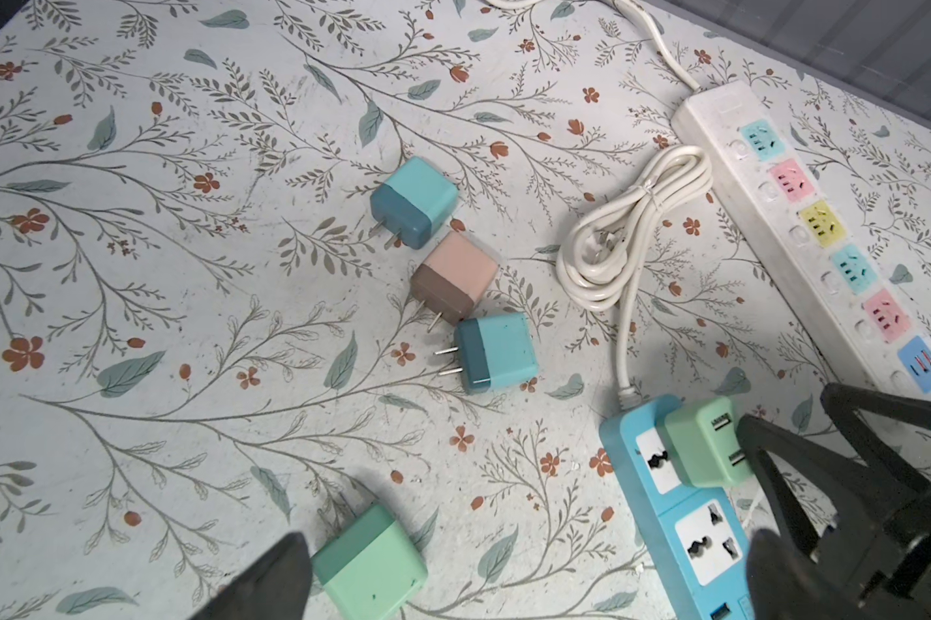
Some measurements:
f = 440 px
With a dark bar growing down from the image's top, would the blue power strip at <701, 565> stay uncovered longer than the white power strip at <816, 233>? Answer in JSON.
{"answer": "yes"}
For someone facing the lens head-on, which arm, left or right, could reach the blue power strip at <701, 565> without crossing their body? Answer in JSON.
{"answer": "left"}
